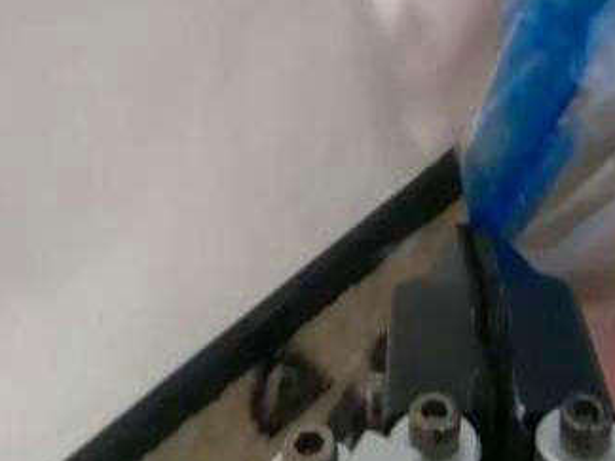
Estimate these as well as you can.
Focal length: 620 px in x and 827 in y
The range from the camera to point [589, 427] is 3.2 in.
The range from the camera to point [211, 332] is 18.5 in.
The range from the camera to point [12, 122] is 12.1 in.
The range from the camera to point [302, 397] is 20.2 in.
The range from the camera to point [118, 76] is 12.6 in.
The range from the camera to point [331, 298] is 20.8 in.
